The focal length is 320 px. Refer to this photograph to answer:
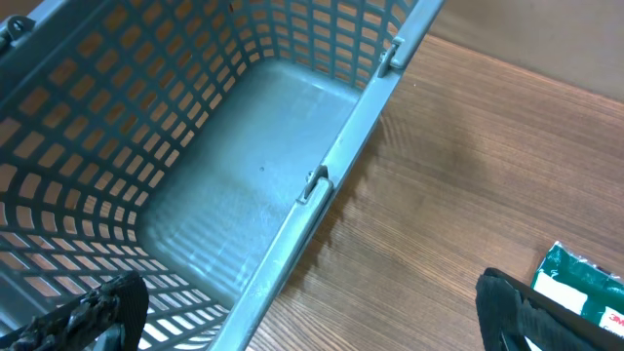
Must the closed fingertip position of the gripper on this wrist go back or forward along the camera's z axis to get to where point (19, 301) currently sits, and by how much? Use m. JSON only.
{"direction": "forward", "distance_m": 0.104}

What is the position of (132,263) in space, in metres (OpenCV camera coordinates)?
(-0.215, 0.104, 0.372)

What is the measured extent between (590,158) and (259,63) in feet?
1.70

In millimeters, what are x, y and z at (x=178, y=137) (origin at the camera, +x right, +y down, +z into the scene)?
(-193, -55, 453)

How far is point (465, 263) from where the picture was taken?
1.374 feet

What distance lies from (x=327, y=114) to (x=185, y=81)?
20.7 centimetres

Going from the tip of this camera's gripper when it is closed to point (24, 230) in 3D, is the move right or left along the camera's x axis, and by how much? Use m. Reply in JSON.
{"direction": "left", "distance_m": 0.263}

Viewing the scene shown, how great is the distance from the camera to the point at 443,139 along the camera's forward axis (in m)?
0.49

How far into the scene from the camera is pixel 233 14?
43.2 cm

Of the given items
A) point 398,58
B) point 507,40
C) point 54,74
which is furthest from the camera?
point 507,40

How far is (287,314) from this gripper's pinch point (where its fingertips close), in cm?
35.6

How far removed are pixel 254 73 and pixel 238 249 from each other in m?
0.28

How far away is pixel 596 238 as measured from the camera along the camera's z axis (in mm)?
415

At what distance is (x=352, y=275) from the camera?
0.43 metres

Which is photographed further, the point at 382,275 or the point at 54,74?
the point at 382,275

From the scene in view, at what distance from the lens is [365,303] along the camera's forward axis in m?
0.41

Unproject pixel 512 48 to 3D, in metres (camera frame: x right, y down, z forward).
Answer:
(0.323, -0.208, 0.508)

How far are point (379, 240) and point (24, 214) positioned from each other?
1.327 feet

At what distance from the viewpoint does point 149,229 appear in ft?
1.46

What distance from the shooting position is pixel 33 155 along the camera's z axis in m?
0.30

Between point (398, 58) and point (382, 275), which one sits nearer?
point (398, 58)

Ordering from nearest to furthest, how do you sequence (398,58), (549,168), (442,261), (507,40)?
(398,58), (442,261), (549,168), (507,40)

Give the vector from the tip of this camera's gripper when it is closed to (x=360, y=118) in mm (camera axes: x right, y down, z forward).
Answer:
(32, -72, 117)

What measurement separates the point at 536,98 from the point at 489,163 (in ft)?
0.47

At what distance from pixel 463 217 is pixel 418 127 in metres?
0.15

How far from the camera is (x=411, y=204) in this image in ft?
1.49

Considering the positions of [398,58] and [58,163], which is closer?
[398,58]
